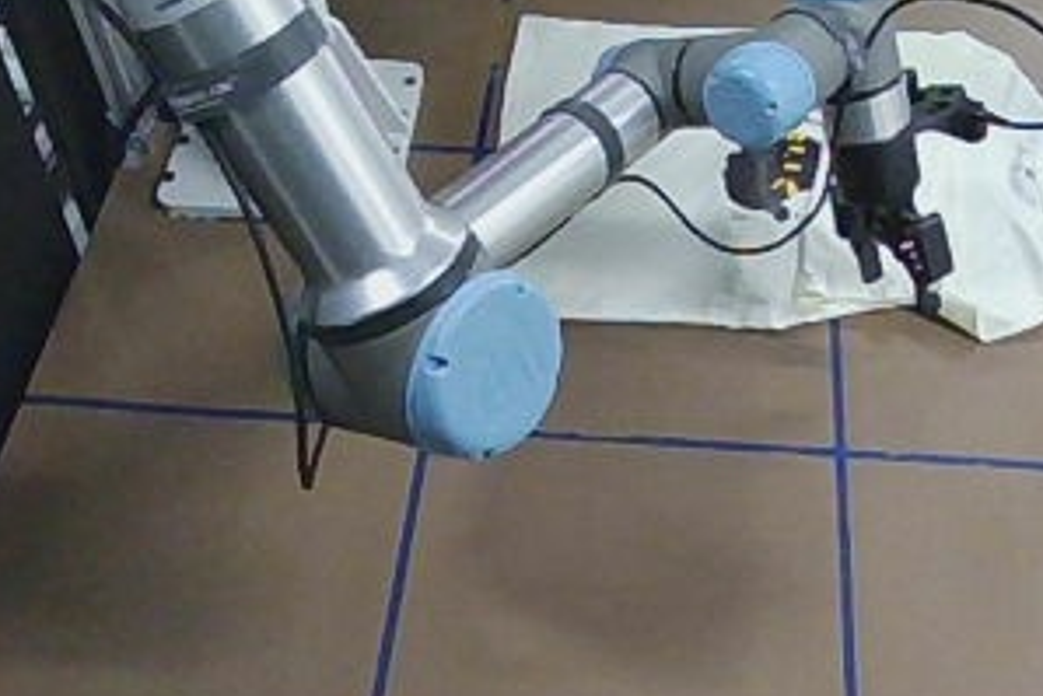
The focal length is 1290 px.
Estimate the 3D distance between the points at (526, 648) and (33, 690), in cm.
41.7
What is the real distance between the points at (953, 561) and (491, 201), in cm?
53.1
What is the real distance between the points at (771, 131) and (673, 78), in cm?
11.0
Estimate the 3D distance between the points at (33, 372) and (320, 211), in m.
0.722
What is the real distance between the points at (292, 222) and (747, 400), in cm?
64.0
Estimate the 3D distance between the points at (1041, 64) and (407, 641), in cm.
105.8
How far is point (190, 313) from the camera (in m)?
1.339
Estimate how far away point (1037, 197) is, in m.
1.436
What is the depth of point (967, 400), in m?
1.274
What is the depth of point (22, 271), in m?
1.349
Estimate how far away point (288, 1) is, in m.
0.669
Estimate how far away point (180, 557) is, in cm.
116.6
